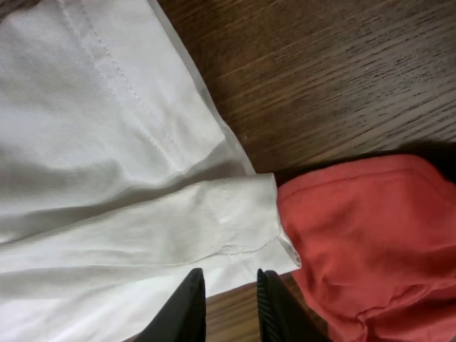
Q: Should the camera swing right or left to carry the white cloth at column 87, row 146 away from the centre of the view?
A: Right
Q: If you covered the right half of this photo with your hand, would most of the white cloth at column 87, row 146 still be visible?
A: Yes
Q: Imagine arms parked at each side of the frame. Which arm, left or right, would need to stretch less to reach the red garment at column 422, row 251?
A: Right
